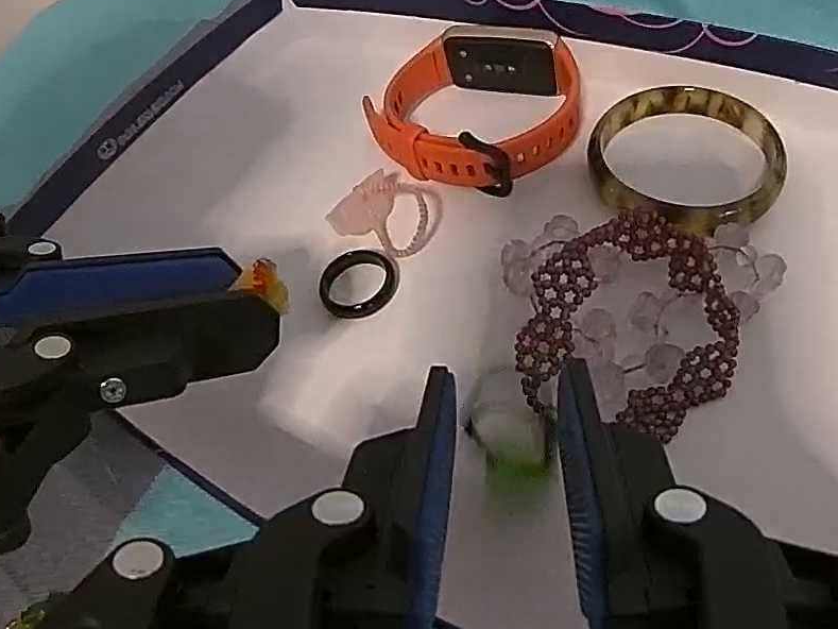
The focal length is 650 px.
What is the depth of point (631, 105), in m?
0.21
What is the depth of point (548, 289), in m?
0.15
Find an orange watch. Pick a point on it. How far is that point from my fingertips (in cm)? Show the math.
Where the fingertips would meet: pixel (507, 403), depth ≈ 12.9 cm
Orange watch: pixel (477, 57), depth ≈ 22.5 cm
Forward = object depth - fingertip depth = 22.5 - 12.9 = 9.6 cm
Right of the fingertips ≈ -1.0 cm
Down from the fingertips ≈ -9.5 cm
Distance = √(forward² + right² + down²) = √(9.6² + (-1.0)² + (-9.5)²) = 13.5 cm
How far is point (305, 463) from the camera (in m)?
0.15
